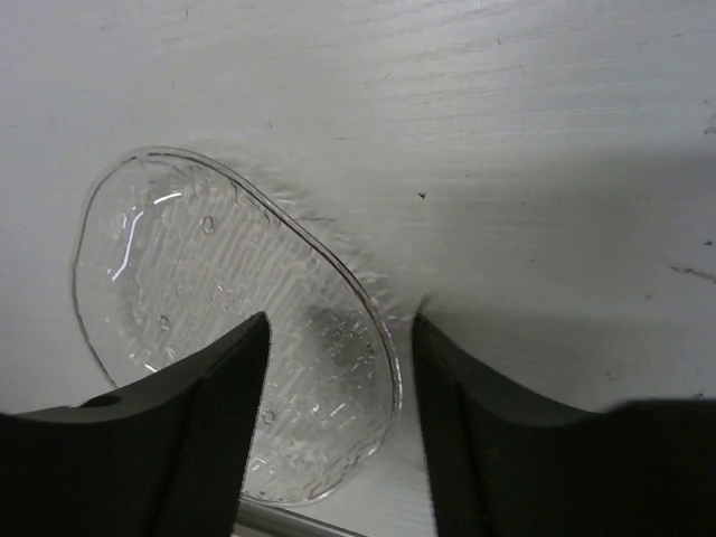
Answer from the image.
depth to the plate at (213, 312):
18.2 centimetres.
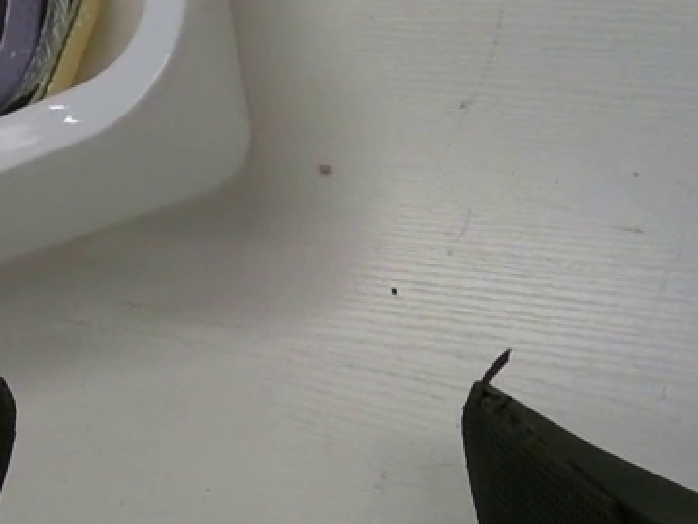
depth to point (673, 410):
32.1 centimetres.
